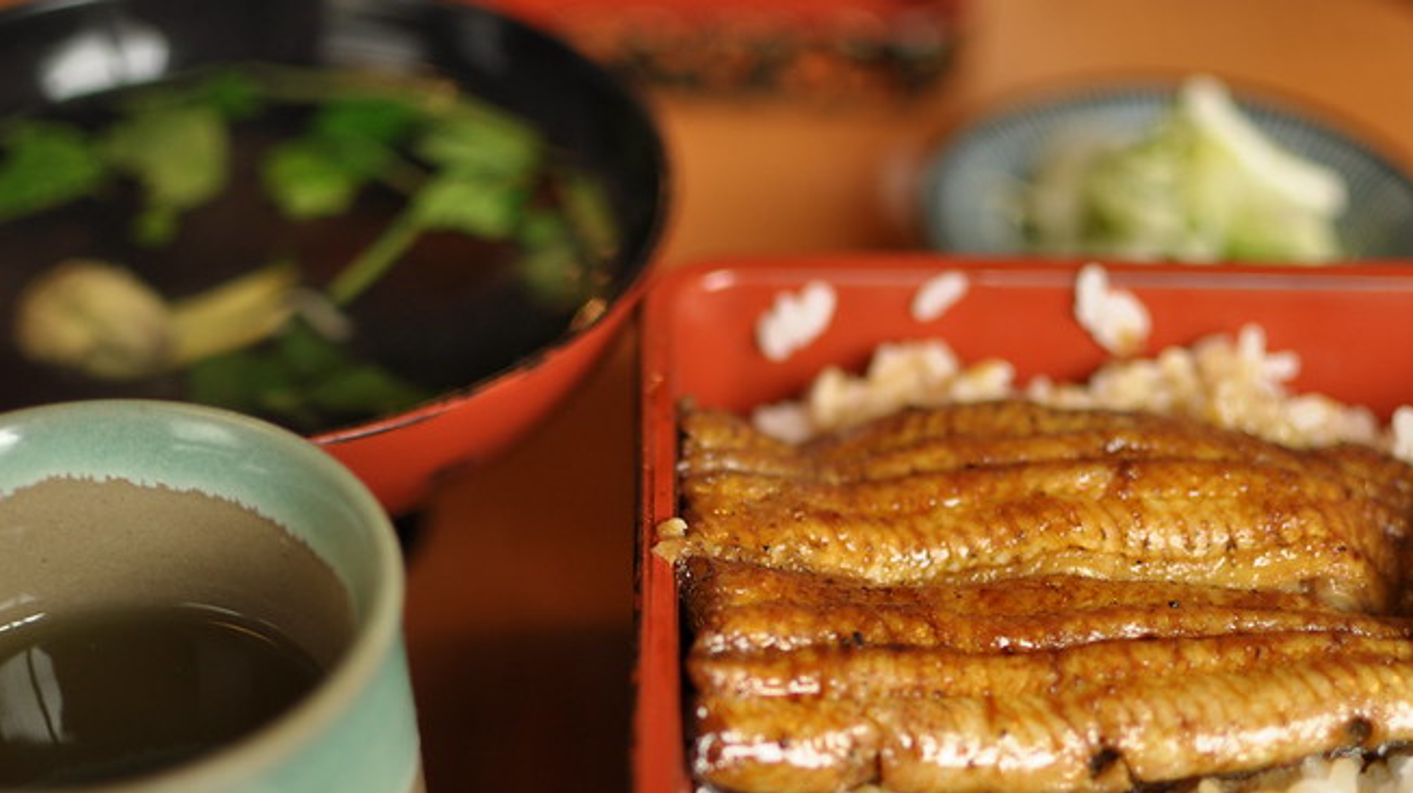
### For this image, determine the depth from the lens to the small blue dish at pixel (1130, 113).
49.0 centimeters

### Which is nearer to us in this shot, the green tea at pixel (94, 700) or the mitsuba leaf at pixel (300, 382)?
The green tea

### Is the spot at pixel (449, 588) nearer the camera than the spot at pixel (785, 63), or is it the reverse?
The spot at pixel (449, 588)

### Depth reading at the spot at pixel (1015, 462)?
33.6 centimeters

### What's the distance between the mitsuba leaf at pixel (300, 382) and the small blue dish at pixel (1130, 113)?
20.2 centimeters

